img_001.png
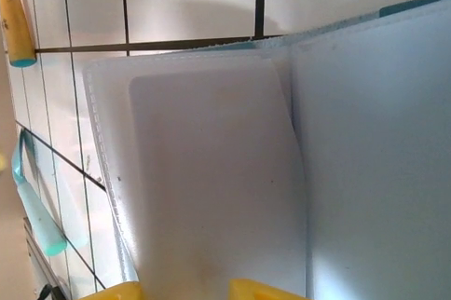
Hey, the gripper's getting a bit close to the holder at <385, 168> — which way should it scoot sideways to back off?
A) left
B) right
A) left
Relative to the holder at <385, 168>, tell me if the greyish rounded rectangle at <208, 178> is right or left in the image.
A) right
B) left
B) left
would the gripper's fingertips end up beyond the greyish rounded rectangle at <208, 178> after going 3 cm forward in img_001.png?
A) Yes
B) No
A) Yes
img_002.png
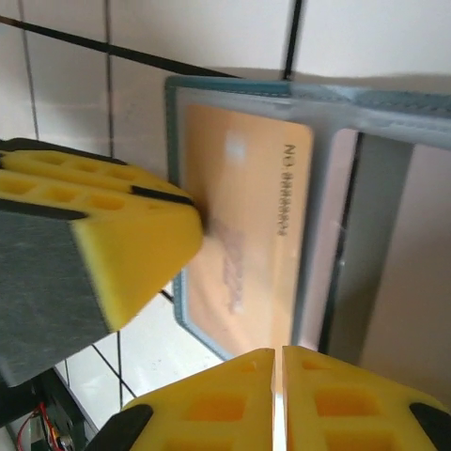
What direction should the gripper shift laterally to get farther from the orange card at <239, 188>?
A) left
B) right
B) right
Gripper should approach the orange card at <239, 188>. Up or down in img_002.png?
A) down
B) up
B) up
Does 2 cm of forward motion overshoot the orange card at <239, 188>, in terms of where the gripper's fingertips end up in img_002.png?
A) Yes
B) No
B) No
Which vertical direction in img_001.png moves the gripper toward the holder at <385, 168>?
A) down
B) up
B) up
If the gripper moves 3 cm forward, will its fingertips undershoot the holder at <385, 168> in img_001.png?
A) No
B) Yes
A) No
